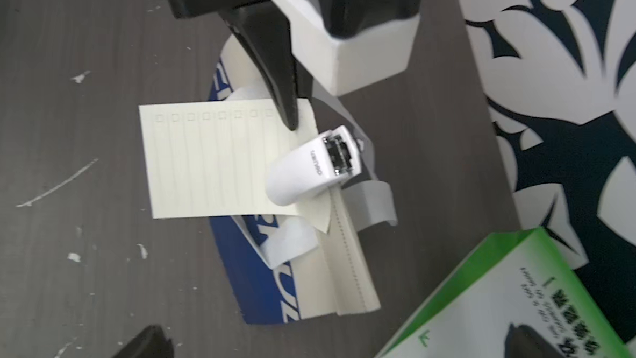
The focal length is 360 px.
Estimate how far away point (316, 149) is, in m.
0.17
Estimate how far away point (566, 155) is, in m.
0.52
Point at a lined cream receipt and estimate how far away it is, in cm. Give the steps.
Location: (212, 143)
Opposite edges: (233, 101), (237, 214)
Apparent size = √((237 - 233)² + (214 - 101)²) = 113 px
Real size ≈ 7.0 cm
Depth = focal length · real size / apparent size = 360 · 7.0 / 113 = 22.3 cm
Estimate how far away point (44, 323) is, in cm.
33.6
